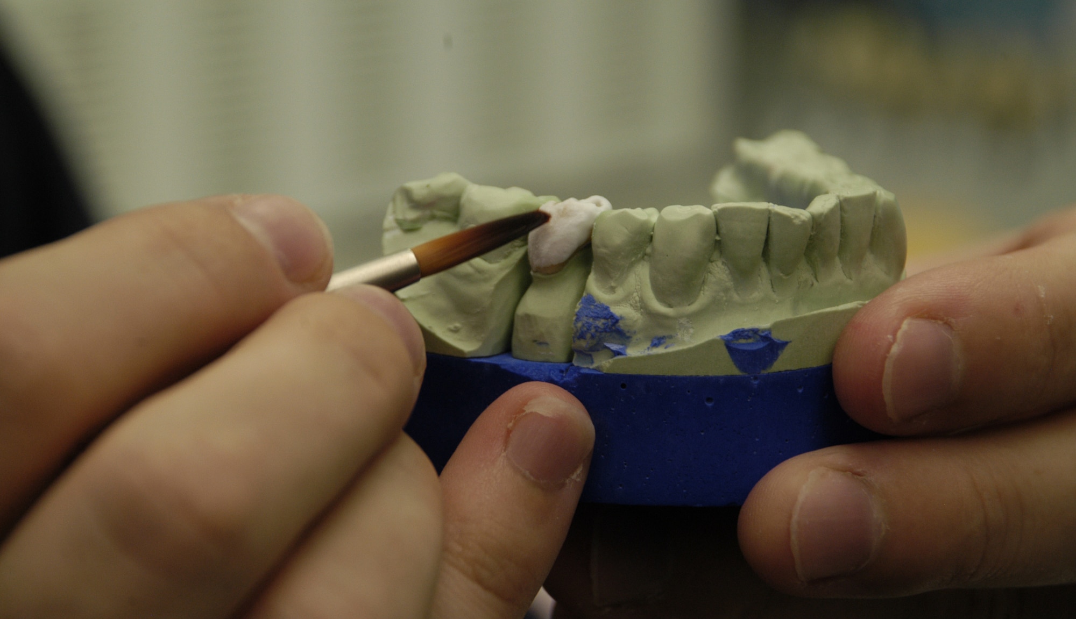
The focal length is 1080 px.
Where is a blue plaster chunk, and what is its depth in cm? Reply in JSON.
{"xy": [651, 424], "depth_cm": 12.2}
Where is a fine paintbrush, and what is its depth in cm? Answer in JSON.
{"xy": [438, 254], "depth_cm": 11.8}
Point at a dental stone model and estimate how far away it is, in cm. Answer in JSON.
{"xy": [663, 269], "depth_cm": 12.6}
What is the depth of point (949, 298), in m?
0.11
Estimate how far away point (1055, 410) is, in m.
0.12
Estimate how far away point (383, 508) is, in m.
0.10
